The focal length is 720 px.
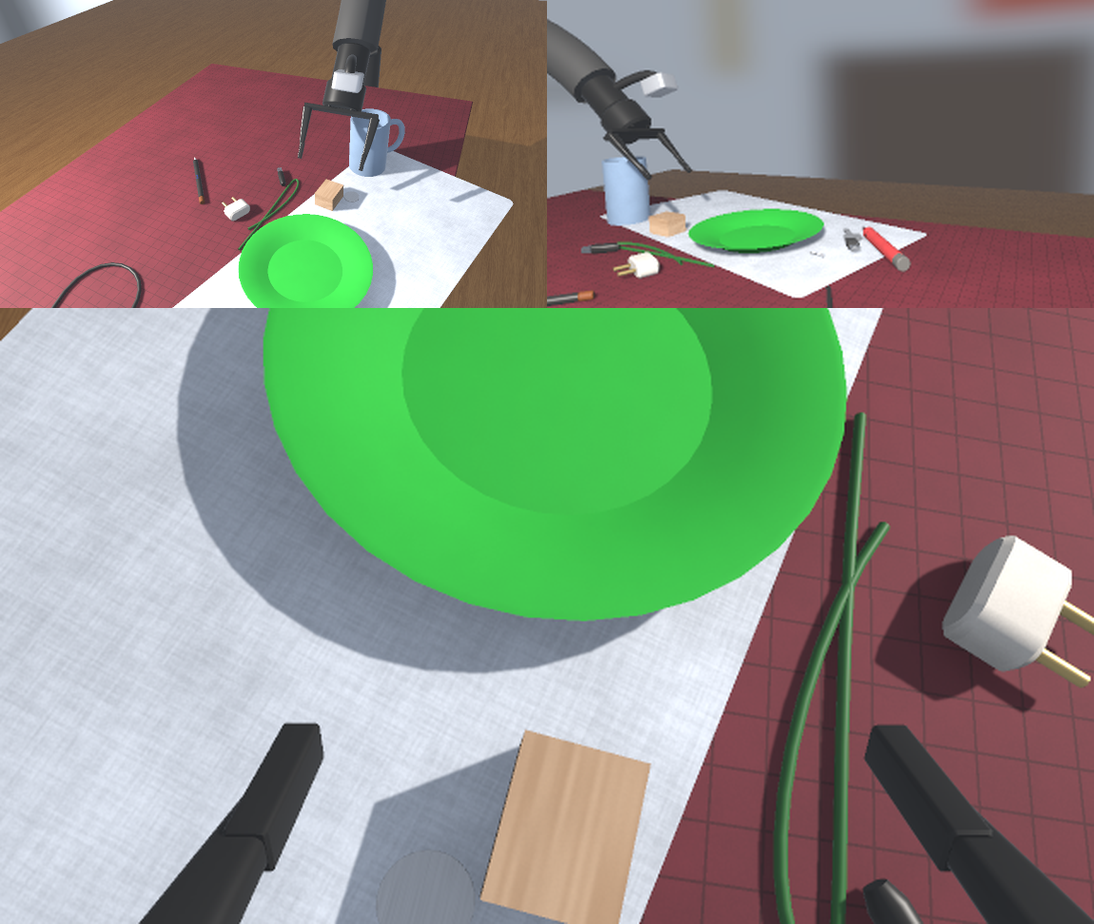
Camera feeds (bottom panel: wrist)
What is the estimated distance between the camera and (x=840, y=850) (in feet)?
0.65

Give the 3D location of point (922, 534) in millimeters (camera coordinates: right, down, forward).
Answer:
(124, -27, 238)

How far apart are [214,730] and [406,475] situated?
90 millimetres

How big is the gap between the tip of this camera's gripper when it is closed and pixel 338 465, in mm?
131

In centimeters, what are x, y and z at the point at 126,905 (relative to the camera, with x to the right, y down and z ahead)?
(-10.5, 7.3, 18.0)

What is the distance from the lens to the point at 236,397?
230mm

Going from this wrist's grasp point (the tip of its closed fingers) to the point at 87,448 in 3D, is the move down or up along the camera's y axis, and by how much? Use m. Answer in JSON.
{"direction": "up", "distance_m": 0.072}

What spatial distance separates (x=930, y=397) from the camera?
0.842ft

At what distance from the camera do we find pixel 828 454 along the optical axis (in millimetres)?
222

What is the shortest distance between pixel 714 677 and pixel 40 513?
0.676 ft

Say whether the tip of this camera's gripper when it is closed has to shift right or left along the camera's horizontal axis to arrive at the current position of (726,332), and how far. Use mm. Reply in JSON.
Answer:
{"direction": "right", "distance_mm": 54}

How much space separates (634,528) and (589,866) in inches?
3.94

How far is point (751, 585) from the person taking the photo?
0.739ft

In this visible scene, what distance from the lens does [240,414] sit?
0.749ft

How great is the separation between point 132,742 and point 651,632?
5.84 inches

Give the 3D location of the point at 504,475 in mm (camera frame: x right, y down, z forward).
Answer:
(-13, -44, 226)

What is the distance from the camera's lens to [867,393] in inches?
10.03

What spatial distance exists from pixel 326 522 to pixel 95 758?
90 millimetres

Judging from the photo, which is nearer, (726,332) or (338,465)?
(338,465)

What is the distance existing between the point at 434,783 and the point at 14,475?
156 mm

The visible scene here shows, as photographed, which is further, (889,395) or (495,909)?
(889,395)

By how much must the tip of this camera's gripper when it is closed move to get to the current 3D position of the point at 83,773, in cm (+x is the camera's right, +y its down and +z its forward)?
(-13.1, 2.1, 7.2)

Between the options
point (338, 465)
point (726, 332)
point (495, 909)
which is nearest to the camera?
point (495, 909)

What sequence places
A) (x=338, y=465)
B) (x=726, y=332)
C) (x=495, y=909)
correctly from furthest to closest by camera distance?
(x=726, y=332), (x=338, y=465), (x=495, y=909)

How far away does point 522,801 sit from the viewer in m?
0.17

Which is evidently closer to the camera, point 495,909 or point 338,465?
point 495,909

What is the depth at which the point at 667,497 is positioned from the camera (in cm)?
22.6
